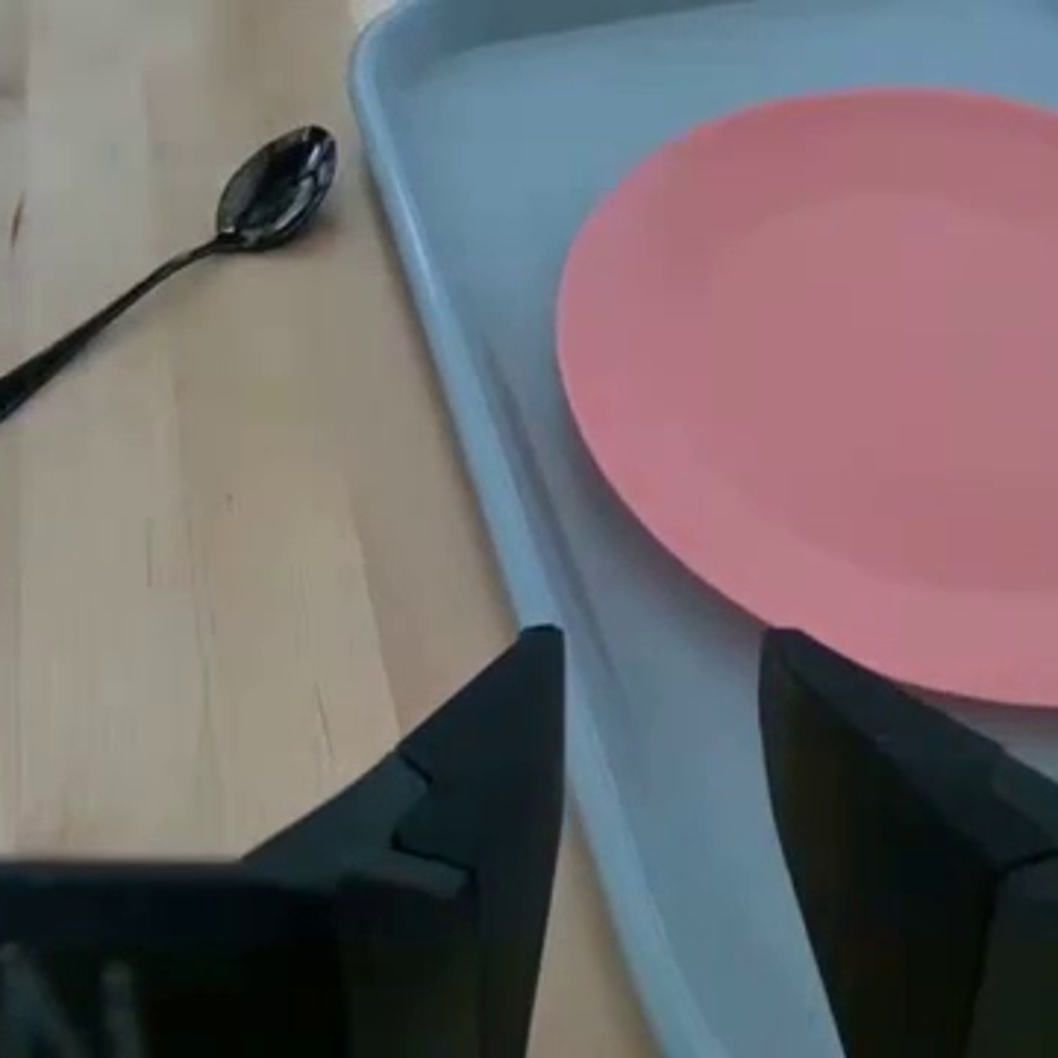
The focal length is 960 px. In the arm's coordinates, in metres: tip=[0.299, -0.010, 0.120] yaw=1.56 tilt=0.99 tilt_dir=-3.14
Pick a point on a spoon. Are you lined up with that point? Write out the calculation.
Spoon: at (136, 289)
Where the gripper would land if lowered straight down: (628, 931)
Offset right in the picture: about -0.159 m
Offset up in the picture: about 0.206 m
Picture right, in the arm's axes = (cos(yaw), sin(yaw)) = (cos(1.56), sin(1.56)) = (0.011, 1.000)
Picture up, in the arm's axes = (-sin(yaw), cos(yaw)) = (-1.000, 0.011)
Move = offset right * picture right + offset up * picture up = -0.159 * (0.011, 1.000) + 0.206 * (-1.000, 0.011) = (-0.208, -0.157) m
Goal = tip + move = (0.299, -0.010) + (-0.208, -0.157) = (0.091, -0.167) m
Length of the move = sqrt((-0.208)^2 + (-0.157)^2) = 0.261 m
Lined up (within 0.02 m)? 0.261 >= 0.02, so no
